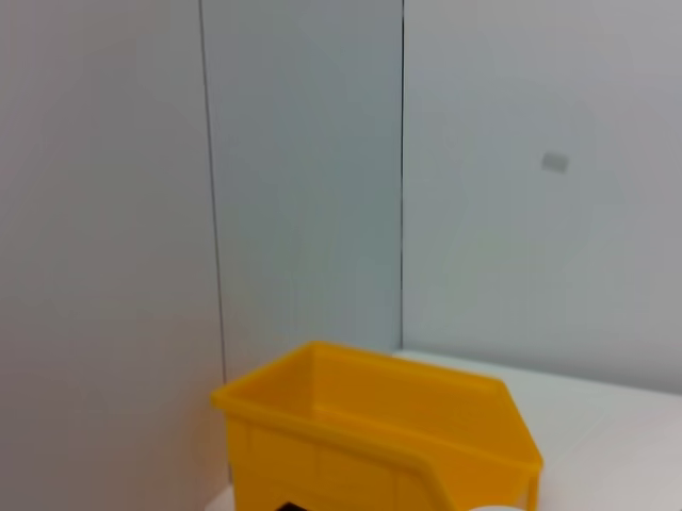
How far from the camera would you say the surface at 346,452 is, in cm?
44.0
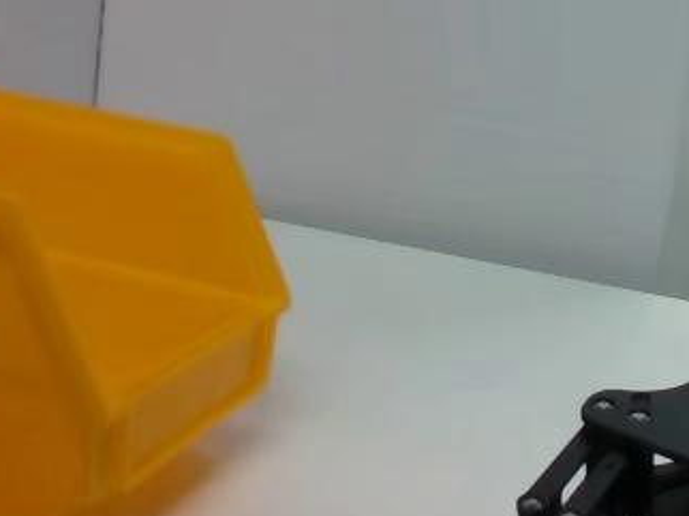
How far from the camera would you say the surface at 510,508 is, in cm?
51.6
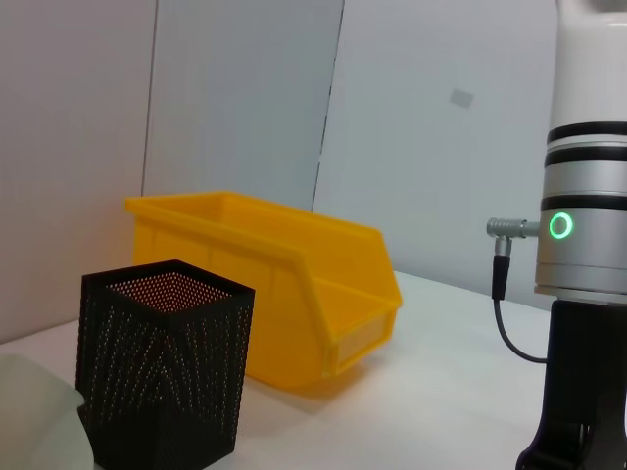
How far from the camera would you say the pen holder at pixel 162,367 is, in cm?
31.5
